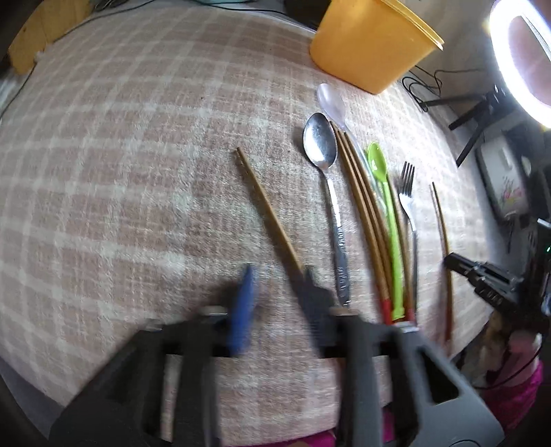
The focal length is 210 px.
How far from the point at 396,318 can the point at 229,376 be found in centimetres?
14.6

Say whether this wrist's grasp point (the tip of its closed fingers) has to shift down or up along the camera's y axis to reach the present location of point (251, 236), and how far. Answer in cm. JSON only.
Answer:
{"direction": "up", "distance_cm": 2.2}

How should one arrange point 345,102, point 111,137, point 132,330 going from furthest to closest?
point 345,102 → point 111,137 → point 132,330

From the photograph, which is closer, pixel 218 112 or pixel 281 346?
pixel 281 346

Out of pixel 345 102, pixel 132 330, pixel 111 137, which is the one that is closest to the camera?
pixel 132 330

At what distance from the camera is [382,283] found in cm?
16.2

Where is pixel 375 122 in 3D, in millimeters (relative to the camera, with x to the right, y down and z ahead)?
(126, -120, 230)

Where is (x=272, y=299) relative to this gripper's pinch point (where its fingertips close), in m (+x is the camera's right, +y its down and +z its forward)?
(-0.002, 0.020, 0.004)

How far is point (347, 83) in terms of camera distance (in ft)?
0.782

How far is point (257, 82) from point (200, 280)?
0.188m

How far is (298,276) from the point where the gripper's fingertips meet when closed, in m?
0.023

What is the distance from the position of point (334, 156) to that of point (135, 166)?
6.56 inches

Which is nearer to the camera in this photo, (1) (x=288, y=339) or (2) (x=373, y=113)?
(1) (x=288, y=339)

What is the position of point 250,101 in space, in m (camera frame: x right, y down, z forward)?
(-0.023, -0.106, 0.173)

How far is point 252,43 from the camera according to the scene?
20.3 centimetres

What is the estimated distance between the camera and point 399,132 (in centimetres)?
24.7

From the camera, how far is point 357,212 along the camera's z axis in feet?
0.584

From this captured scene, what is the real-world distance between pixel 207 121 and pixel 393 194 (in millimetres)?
192

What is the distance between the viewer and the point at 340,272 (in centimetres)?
15.6

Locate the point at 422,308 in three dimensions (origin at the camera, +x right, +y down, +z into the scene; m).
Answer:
(0.162, 0.101, 0.180)

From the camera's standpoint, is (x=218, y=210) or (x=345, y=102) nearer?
(x=218, y=210)

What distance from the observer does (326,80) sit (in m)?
0.223

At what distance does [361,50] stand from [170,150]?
23.7 cm

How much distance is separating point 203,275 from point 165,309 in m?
0.035

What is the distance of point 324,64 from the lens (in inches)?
8.57

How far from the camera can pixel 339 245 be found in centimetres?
16.2

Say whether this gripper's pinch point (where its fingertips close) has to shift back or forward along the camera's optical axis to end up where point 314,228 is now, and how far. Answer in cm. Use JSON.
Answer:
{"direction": "forward", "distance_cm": 2.9}
